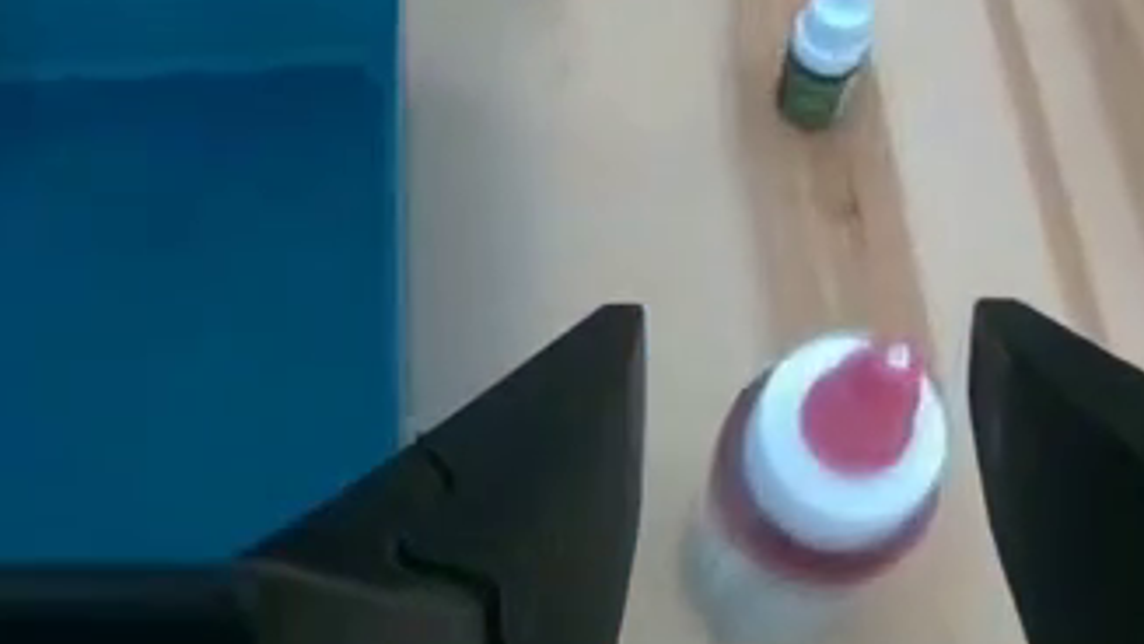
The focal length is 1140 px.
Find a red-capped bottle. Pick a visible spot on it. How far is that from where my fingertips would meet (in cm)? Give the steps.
Where the fingertips would meet: at (819, 360), depth ≈ 11.0 cm
Red-capped bottle: at (834, 428), depth ≈ 15.2 cm
Forward = object depth − fingertip depth = 15.2 − 11.0 = 4.2 cm
Right of the fingertips ≈ 0.6 cm
Down from the fingertips ≈ 1.7 cm
Distance = √(forward² + right² + down²) = √(4.2² + 0.6² + 1.7²) = 4.6 cm
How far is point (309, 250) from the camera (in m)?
0.27
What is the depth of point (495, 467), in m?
0.07
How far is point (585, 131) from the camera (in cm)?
29.2
